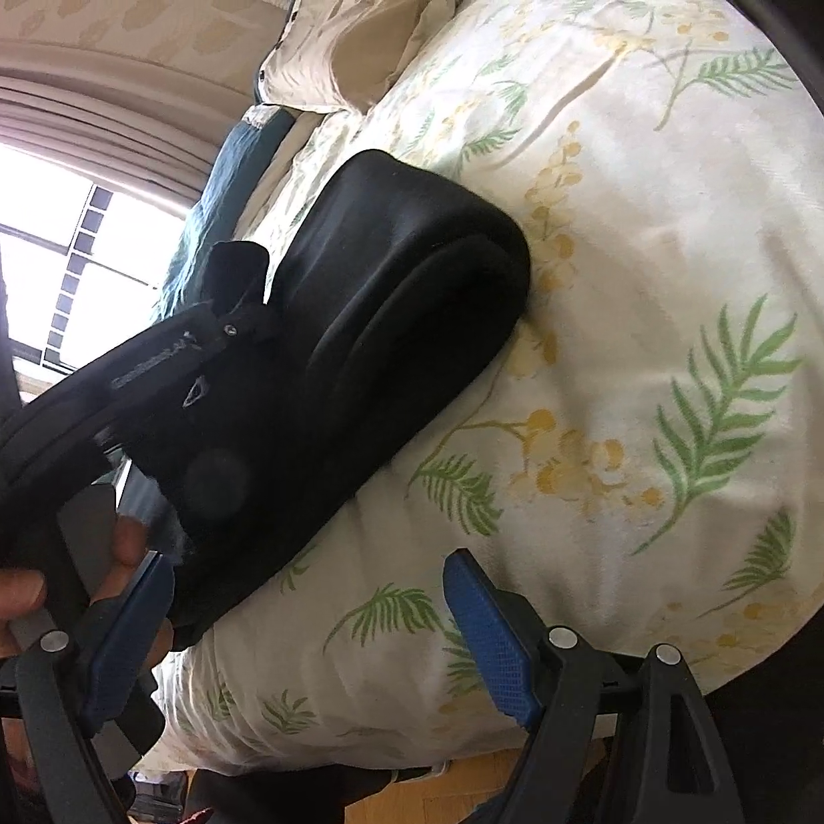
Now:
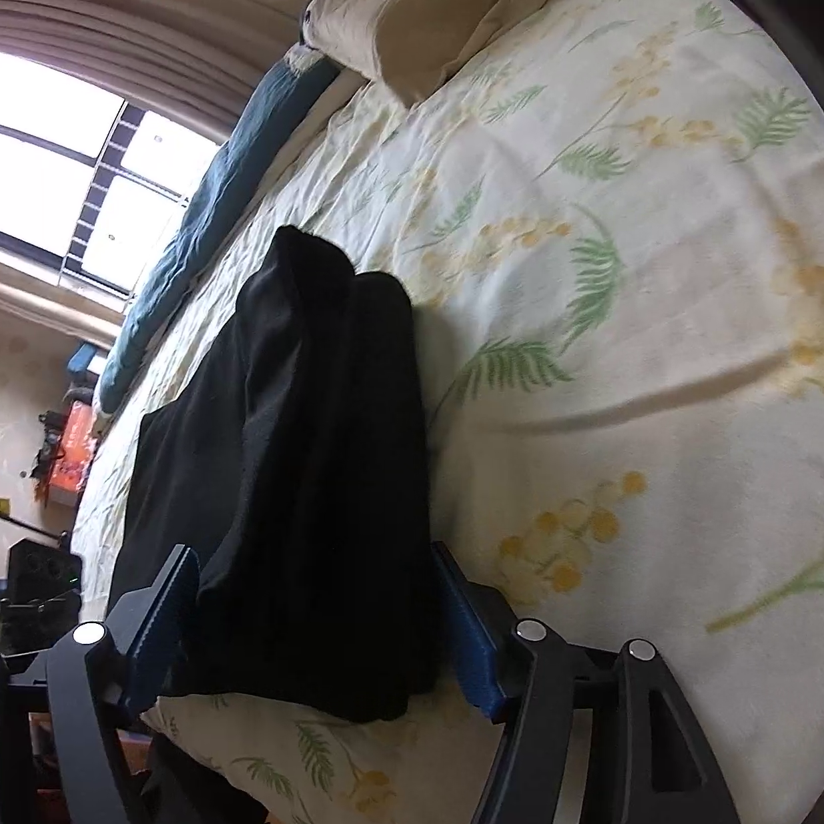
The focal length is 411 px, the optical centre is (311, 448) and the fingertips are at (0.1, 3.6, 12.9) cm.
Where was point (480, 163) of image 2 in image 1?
[430, 103]
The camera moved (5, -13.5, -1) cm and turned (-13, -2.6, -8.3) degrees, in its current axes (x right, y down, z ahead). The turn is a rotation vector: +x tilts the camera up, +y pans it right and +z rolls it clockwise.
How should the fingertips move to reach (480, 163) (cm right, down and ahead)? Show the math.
In image 1: (430, 103)
Lens distortion: too large to triangulate
Depth ~ 15.7 cm
Right of the camera ~ 8.5 cm
Down from the camera ~ -14.3 cm
From the fingertips = (right, down, depth) - fingertips = (8.5, -14.3, 15.7) - (0.1, 3.6, 12.9) = (8.4, -17.9, 2.8) cm
Between the fingers? no
